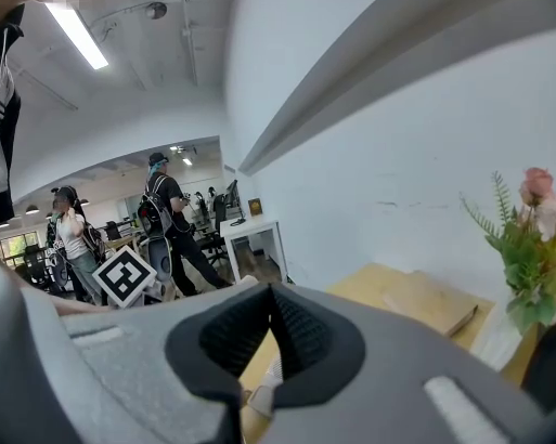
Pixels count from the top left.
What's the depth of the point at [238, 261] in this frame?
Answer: 2.72 m
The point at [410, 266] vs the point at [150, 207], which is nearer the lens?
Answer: the point at [410, 266]
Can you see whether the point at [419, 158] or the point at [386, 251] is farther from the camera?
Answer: the point at [386, 251]
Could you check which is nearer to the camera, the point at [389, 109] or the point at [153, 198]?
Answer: the point at [389, 109]
